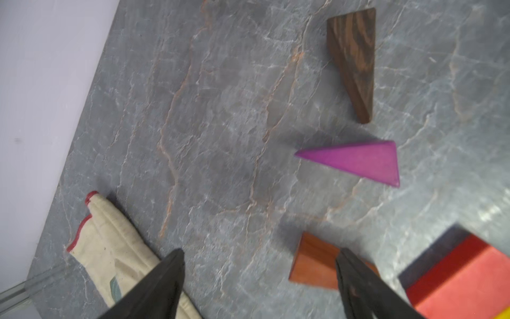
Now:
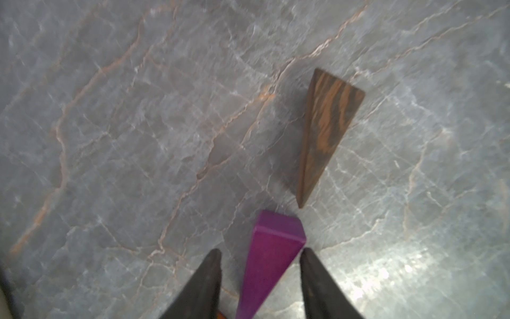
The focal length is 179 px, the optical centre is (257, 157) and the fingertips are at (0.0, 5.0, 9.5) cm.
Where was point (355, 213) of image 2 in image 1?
[404, 118]
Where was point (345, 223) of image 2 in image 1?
[397, 129]
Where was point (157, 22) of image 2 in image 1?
[201, 42]
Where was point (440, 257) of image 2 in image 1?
[505, 125]
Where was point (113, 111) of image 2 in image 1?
[191, 119]
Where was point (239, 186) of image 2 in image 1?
[297, 135]
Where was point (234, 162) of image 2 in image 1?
[287, 118]
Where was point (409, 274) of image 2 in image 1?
[475, 152]
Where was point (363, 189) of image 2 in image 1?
[406, 95]
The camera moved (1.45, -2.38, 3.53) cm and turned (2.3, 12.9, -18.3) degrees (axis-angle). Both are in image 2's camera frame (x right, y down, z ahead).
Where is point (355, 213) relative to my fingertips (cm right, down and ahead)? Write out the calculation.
Same point in image 1: (404, 118)
Lens distortion: small, but non-square pixels can throw off triangulation
Depth by eye ≈ 10.9 cm
Right of the camera ≈ 6.0 cm
Down from the camera ≈ 3.2 cm
Offset = (right, down, depth) − fingertips = (6.0, 3.2, 10.9) − (0.0, 5.0, 9.5) = (6.0, -1.8, 1.4) cm
Between the fingers? no
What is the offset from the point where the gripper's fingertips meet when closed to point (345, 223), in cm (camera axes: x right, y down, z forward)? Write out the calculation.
Same point in image 1: (397, 129)
Lens distortion: small, but non-square pixels can throw off triangulation
Depth by eye ≈ 11.0 cm
Right of the camera ≈ 5.4 cm
Down from the camera ≈ 3.8 cm
Offset = (right, down, depth) − fingertips = (5.4, 3.8, 11.0) − (0.0, 5.0, 9.5) = (5.4, -1.2, 1.5) cm
Between the fingers? no
